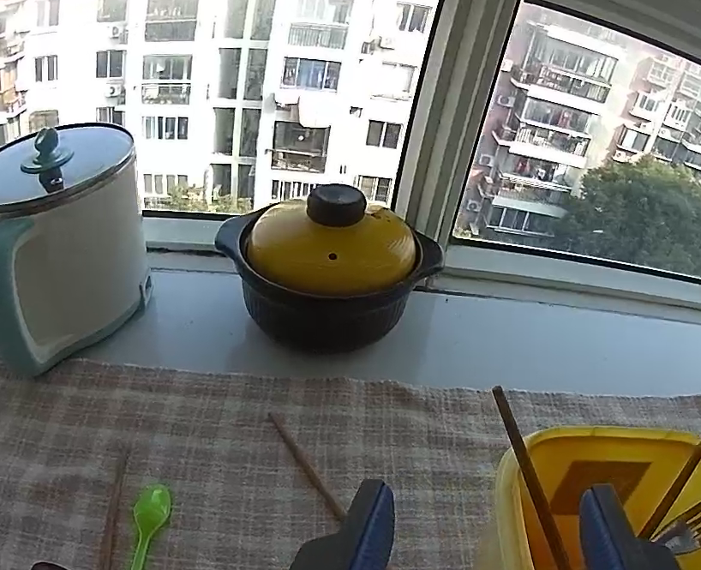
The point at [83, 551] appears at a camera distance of 11.1 inches.
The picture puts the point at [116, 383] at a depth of 15.8 inches.
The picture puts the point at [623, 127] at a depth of 19.8 inches.
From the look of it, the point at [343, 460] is 14.3 inches from the camera.
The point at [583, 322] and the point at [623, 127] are 8.9 inches apart.
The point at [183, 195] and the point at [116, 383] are 9.6 inches apart.
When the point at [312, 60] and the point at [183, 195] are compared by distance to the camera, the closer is the point at [312, 60].
